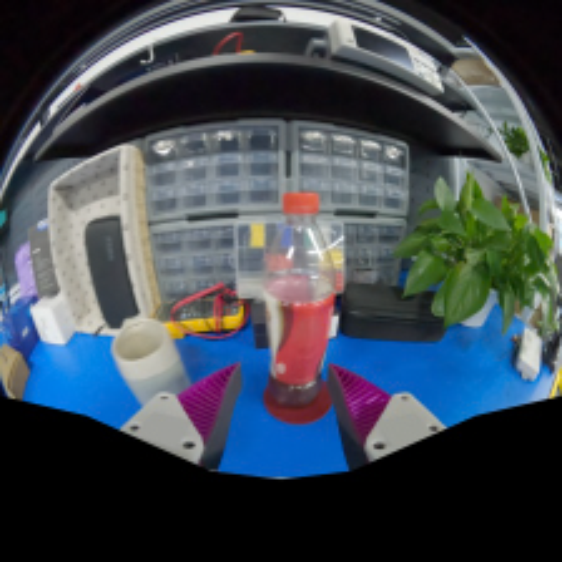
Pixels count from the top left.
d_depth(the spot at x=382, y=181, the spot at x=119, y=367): 0.234 meters
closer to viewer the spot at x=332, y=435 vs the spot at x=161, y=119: The spot at x=332, y=435
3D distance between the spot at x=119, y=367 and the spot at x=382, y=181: 0.538 meters
